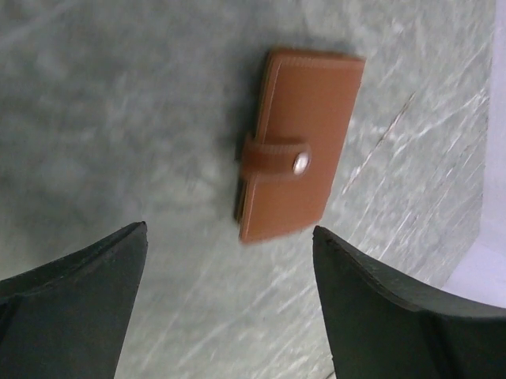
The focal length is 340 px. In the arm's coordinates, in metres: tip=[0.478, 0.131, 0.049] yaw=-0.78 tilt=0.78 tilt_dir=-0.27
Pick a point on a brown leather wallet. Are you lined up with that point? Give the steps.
Brown leather wallet: pixel (291, 153)
Where the gripper would land if lowered straight down: (185, 198)
Offset right in the image: about 0.050 m
Offset up in the image: about 0.020 m
Image right, in the arm's axes = (cos(yaw), sin(yaw)) = (cos(-0.78), sin(-0.78)) = (0.711, -0.703)
Image up, in the arm's axes = (-sin(yaw), cos(yaw)) = (0.703, 0.711)
Move = offset right * image right + offset up * image up = 0.050 * (0.711, -0.703) + 0.020 * (0.703, 0.711) = (0.050, -0.021) m
New position = tip + move = (0.478, 0.131) + (0.050, -0.021) = (0.528, 0.110) m
Distance to move = sqrt(0.050^2 + (-0.021)^2) = 0.054 m
Lined up (within 0.02 m)? 0.054 >= 0.02, so no
